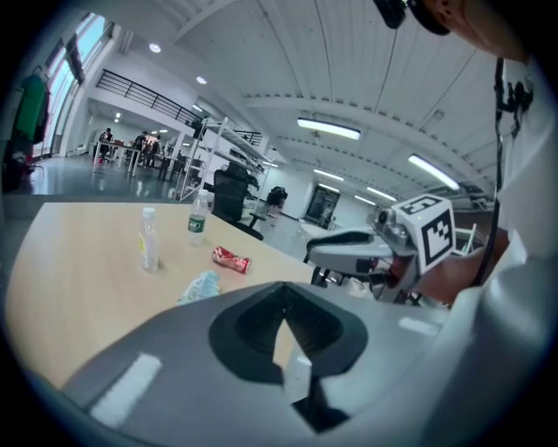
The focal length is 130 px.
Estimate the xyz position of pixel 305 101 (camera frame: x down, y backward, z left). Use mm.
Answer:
(-1951, -1784, -449)

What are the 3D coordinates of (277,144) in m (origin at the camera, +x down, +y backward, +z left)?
(-2.380, -4.019, 0.049)

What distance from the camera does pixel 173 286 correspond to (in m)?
0.28

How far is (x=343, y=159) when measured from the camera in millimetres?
3488

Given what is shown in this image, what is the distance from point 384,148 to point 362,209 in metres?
3.55

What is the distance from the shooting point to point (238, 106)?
2.25m

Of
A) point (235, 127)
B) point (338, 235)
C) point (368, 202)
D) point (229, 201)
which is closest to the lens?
point (338, 235)

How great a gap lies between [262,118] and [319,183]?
11.355 ft

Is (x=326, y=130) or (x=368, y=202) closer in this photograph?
(x=326, y=130)

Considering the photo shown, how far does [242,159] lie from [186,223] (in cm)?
227.7

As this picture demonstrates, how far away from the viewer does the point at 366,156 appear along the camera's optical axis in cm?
286.1

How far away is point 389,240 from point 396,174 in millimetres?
4168

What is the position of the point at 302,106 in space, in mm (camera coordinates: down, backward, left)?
(-1883, -1830, -391)

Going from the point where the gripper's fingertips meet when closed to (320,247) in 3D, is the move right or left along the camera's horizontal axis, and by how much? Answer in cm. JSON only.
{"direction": "right", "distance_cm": 4.4}

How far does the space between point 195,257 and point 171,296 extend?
18.9cm

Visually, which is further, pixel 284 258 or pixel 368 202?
pixel 368 202

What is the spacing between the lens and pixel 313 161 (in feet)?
15.70

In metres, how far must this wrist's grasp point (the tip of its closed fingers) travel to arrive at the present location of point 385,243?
0.13

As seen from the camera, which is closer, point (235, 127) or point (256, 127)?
point (256, 127)

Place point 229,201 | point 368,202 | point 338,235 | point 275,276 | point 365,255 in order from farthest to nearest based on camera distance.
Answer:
point 368,202 → point 229,201 → point 275,276 → point 338,235 → point 365,255

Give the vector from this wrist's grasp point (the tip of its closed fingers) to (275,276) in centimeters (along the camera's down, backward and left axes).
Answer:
(19.6, -40.6, 2.5)

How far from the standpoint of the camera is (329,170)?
491.9 cm

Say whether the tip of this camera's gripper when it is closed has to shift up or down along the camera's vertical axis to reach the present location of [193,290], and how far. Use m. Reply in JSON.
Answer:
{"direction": "down", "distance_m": 0.123}

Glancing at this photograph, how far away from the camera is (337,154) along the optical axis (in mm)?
3349

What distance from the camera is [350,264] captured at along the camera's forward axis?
0.14 meters

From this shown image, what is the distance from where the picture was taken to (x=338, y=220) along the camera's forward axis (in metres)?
5.55

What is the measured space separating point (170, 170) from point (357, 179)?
23.143 ft
